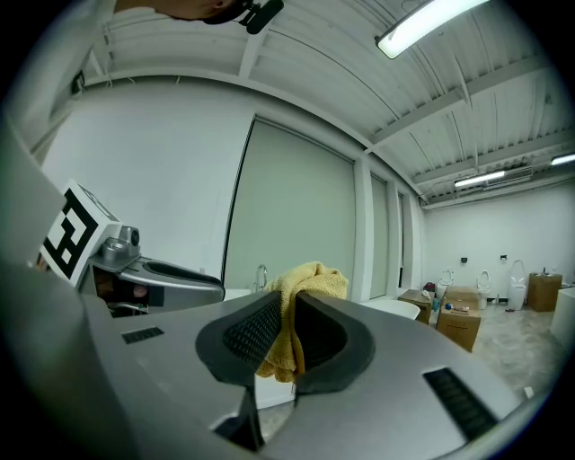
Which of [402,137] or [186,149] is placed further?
[402,137]

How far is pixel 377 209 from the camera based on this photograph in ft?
7.308

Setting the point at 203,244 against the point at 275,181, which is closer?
the point at 203,244

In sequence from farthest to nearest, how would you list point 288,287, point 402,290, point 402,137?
point 402,290 > point 402,137 > point 288,287

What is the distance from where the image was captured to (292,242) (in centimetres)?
137.8

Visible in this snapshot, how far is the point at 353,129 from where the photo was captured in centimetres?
156.8

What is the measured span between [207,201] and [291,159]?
1067 mm

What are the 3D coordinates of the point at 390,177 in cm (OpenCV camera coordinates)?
(209.4, -103.7, 232.8)

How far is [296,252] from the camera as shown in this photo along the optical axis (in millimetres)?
1380

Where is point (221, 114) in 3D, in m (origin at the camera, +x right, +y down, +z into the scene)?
(-0.667, -1.123, 1.035)

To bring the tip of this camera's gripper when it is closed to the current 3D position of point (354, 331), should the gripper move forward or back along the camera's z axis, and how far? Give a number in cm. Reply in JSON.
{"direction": "back", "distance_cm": 5.4}

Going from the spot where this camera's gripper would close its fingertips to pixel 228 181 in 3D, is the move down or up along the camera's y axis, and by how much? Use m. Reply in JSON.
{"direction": "up", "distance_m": 0.430}

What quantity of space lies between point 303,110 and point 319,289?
2132 millimetres

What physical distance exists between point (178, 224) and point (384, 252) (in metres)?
2.913

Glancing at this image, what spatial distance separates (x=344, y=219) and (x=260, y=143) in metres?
1.421

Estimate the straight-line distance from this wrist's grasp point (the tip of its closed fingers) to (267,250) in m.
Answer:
1.175

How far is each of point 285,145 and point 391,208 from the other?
2.344 meters

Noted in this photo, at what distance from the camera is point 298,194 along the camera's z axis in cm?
149.0

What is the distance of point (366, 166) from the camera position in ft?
6.388

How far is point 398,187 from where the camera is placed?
2486 mm

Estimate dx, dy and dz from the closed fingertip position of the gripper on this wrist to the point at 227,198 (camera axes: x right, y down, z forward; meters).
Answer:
(-0.469, -0.284, 0.891)

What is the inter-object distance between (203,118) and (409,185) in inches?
163.73

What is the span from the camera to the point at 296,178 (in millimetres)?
1507

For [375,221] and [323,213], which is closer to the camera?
[323,213]

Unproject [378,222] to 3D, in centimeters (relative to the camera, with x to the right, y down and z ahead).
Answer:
(161.8, -9.6, 218.8)

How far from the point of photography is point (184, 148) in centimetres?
87.8

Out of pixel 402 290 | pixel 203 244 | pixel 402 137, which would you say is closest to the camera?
pixel 203 244
